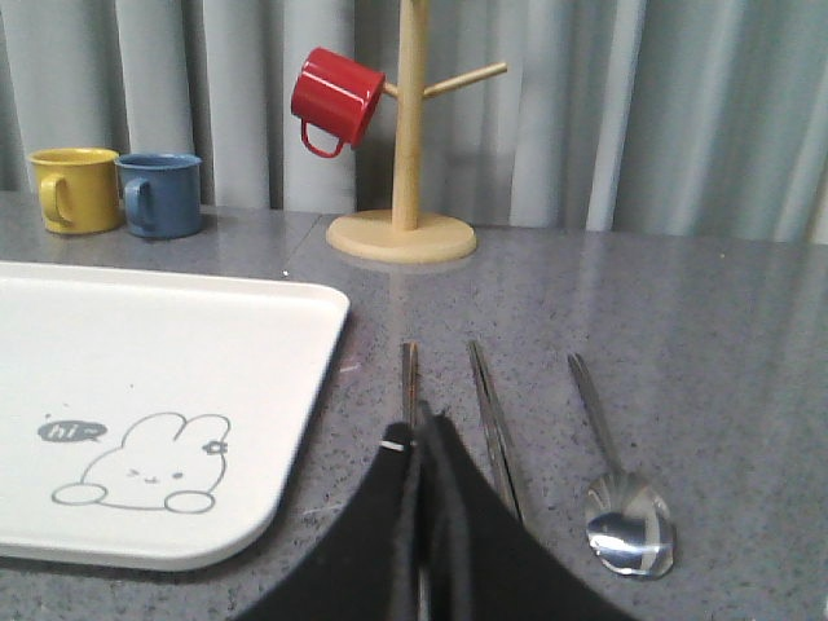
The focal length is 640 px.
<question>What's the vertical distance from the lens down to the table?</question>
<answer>18.7 cm</answer>
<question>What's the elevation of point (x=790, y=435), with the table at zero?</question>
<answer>0.0 cm</answer>
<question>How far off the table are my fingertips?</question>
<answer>11.4 cm</answer>
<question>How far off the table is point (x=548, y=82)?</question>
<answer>15.2 cm</answer>
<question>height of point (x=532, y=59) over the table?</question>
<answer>17.2 cm</answer>
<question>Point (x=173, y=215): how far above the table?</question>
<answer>2.3 cm</answer>
